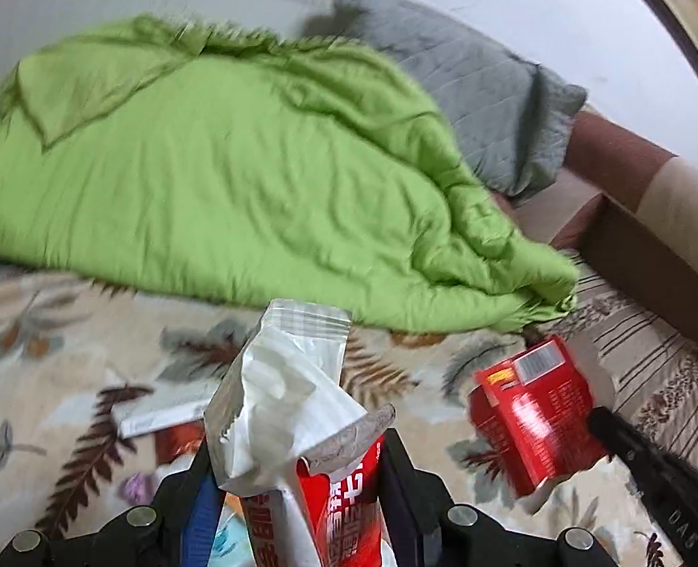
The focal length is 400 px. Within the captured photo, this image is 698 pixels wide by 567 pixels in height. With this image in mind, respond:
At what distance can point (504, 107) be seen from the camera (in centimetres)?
86.4

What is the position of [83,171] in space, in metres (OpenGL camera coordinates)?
(-0.362, 0.171, -0.457)

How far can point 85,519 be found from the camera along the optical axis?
0.23 metres

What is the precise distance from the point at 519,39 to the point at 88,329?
119.8cm

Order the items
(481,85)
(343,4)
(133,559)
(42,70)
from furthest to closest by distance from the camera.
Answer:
1. (481,85)
2. (343,4)
3. (42,70)
4. (133,559)

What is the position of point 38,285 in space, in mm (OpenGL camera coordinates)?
(-400, 11, -410)

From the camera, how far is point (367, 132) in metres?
0.72

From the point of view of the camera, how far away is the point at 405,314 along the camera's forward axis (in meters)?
0.63

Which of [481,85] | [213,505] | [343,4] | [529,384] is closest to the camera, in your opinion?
[213,505]

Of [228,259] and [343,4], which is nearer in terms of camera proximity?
[228,259]

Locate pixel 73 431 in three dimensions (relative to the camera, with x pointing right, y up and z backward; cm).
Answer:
(-24.9, -12.9, -28.3)

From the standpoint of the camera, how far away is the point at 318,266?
0.61m

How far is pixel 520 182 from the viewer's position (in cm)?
96.2

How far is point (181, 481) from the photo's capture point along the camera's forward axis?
3.22 inches

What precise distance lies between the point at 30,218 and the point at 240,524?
0.48m

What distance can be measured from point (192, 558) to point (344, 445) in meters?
0.04

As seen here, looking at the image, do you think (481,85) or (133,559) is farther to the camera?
(481,85)

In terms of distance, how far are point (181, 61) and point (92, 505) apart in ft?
2.13

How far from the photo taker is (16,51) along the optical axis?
21.52 inches

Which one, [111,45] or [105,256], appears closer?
[105,256]

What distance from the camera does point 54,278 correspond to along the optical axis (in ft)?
1.42

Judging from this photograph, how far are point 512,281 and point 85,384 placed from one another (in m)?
0.69

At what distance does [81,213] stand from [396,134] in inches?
22.02
